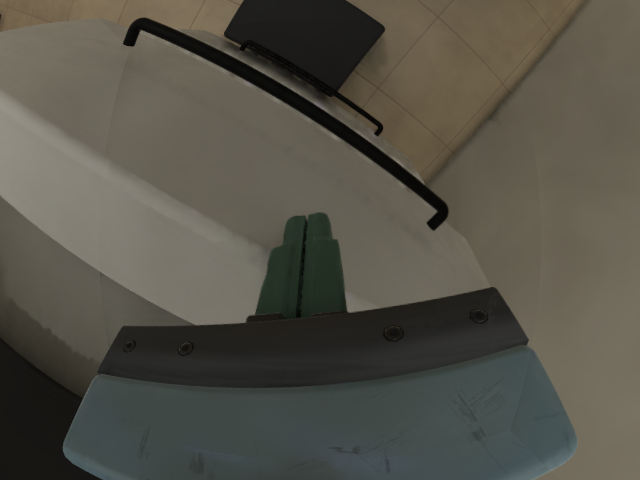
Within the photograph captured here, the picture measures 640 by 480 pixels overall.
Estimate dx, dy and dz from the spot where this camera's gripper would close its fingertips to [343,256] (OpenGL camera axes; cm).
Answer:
(2.4, -1.8, -6.8)

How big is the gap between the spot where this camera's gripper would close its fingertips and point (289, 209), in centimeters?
7.3

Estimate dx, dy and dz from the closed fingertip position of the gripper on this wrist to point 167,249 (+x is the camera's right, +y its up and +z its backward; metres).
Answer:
(-0.097, -0.012, -0.017)

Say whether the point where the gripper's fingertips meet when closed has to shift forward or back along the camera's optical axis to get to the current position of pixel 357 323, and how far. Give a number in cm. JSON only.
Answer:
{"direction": "back", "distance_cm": 9.0}

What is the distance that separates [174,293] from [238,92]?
289 millimetres

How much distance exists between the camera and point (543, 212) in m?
0.55

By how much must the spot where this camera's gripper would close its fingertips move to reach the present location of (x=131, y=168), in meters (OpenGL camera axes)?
(-0.114, 0.040, 0.006)

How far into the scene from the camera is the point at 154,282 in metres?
0.19

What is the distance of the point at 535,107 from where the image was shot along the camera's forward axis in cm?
67.8

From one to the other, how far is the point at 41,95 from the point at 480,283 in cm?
59.4

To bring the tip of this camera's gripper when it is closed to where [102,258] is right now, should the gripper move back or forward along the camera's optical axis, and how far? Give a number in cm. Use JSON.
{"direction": "forward", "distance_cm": 2.9}

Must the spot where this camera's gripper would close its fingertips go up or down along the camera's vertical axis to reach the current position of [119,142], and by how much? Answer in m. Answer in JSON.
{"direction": "up", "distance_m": 0.062}

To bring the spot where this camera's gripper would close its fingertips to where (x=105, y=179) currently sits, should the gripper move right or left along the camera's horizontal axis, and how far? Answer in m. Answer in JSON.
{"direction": "left", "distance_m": 0.130}

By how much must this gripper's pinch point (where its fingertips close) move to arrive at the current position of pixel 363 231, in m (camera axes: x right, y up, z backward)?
(0.048, 0.003, -0.119)

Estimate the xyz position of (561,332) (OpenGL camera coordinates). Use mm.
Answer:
(475, -182, -389)

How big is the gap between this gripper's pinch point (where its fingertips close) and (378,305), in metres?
0.09

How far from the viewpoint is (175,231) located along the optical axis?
6.29 inches

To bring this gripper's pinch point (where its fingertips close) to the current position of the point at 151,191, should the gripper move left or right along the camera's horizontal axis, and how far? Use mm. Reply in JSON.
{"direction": "left", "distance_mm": 97}

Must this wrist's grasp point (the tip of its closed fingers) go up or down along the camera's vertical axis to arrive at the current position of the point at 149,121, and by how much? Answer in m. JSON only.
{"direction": "up", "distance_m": 0.092}
